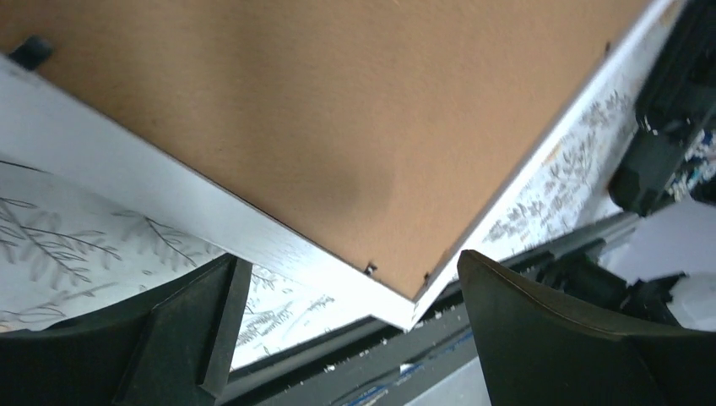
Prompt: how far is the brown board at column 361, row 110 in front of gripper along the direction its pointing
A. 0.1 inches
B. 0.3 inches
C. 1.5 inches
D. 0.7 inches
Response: C

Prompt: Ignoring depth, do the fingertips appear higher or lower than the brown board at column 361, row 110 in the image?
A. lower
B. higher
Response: A

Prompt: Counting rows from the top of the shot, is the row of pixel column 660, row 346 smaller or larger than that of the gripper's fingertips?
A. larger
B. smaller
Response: A

